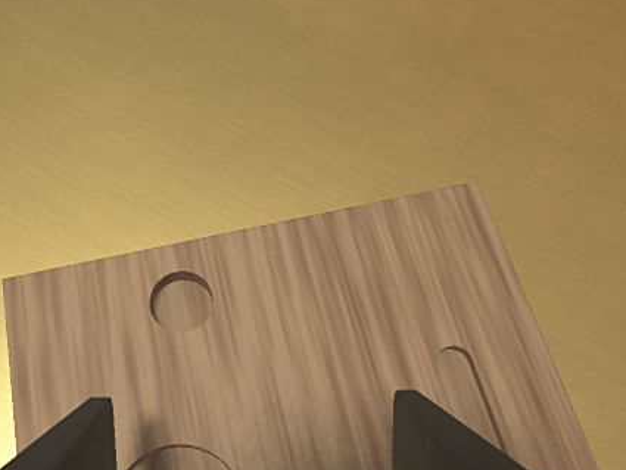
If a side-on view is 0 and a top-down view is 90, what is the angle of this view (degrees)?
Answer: roughly 66°
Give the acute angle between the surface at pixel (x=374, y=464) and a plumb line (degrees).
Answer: roughly 90°
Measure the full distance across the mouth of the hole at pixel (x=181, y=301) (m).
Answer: roughly 0.015 m
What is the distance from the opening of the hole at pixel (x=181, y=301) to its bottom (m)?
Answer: roughly 0.007 m
